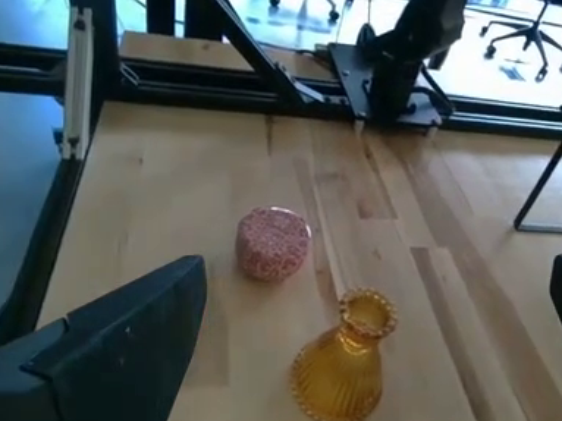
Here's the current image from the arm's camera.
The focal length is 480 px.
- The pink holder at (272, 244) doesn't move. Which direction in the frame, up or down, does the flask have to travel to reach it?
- up
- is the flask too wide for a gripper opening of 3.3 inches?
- no
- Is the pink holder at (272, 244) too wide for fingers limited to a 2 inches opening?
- yes
